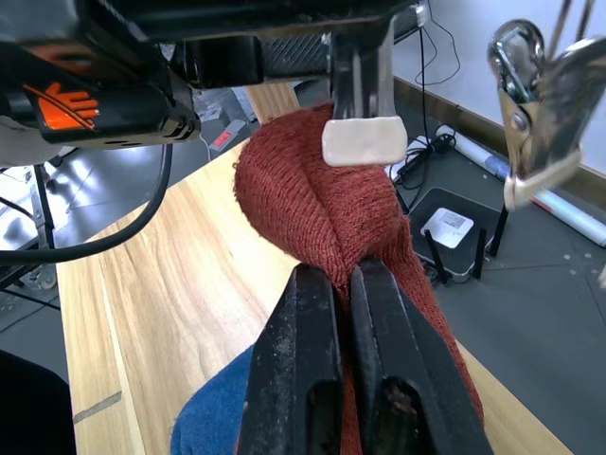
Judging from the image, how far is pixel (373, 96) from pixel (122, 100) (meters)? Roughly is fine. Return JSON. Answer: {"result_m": 0.06}
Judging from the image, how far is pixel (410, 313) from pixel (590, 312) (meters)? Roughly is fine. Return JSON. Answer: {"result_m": 0.95}
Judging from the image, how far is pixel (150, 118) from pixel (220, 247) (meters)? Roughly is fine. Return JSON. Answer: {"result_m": 0.32}
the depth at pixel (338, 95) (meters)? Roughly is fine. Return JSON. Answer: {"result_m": 0.10}
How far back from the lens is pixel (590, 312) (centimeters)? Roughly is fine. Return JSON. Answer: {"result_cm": 79}
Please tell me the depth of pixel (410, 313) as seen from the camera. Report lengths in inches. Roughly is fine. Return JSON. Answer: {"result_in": 3}
